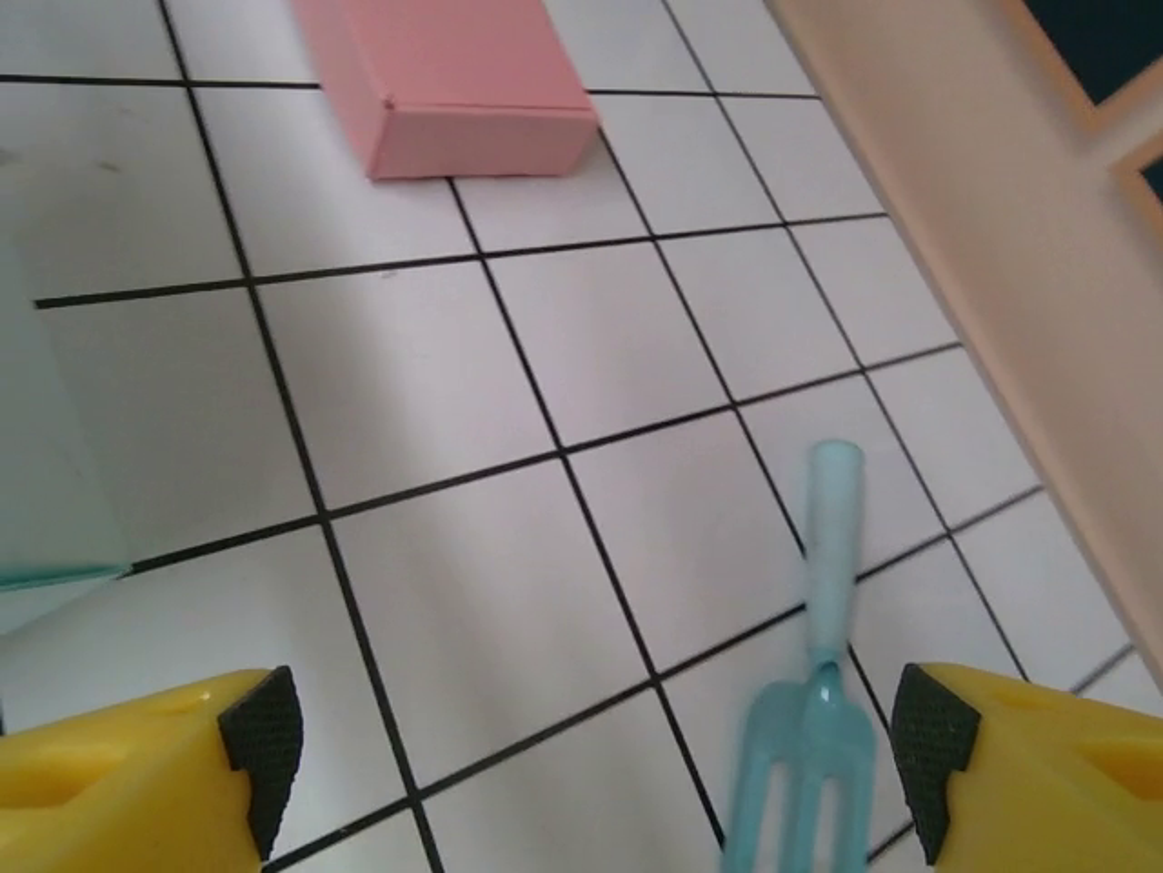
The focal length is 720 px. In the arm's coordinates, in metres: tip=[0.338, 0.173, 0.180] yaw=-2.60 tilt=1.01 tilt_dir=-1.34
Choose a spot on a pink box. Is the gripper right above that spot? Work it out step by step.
Pink box: at (442, 86)
Going straight down, the gripper lands at: (369, 771)
Gap right in the picture ≈ -0.010 m, ignoring height (the point only appears right of the landing spot because of the viewpoint)
Gap up in the picture ≈ 0.258 m
Picture right, in the arm's axes = (cos(yaw), sin(yaw)) = (cos(-2.60), sin(-2.60)) = (-0.857, -0.516)
Picture up, in the arm's axes = (-sin(yaw), cos(yaw)) = (0.516, -0.857)
Move = gap right × picture right + gap up × picture up = -0.010 × (-0.857, -0.516) + 0.258 × (0.516, -0.857) = (0.142, -0.216) m
Goal = tip + move = (0.338, 0.173) + (0.142, -0.216) = (0.480, -0.043) m
Length of the move = √(0.142² + (-0.216)²) = 0.258 m
Lined up (within 0.02 m)? 0.258 ≥ 0.02, so no
